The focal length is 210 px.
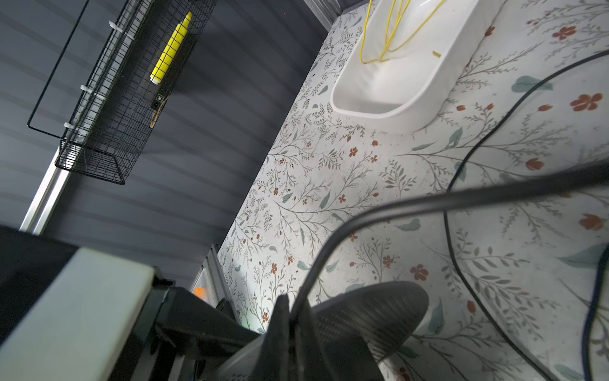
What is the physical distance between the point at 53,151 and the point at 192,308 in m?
0.542

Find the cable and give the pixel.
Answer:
(362,217)

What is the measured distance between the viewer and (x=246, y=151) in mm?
630

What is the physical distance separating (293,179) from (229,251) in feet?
0.858

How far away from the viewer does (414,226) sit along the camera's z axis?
252mm

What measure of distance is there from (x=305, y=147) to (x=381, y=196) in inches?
8.82

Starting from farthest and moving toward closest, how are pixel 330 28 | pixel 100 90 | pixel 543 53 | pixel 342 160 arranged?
pixel 330 28
pixel 100 90
pixel 342 160
pixel 543 53

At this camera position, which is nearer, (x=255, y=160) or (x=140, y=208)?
(x=140, y=208)

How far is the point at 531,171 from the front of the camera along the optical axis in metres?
0.194

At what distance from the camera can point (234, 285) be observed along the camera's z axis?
0.491m

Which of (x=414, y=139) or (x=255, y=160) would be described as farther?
(x=255, y=160)

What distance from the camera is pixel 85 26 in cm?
40.1

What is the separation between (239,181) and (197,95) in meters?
0.243

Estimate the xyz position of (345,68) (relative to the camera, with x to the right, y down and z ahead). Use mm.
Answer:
(86, -182, 354)

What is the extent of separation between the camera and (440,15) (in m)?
0.323

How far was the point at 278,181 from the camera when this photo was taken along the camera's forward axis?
51.0cm

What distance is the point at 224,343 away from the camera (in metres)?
0.121

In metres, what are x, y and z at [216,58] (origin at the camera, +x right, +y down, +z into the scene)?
(-0.189, -0.291, 0.523)
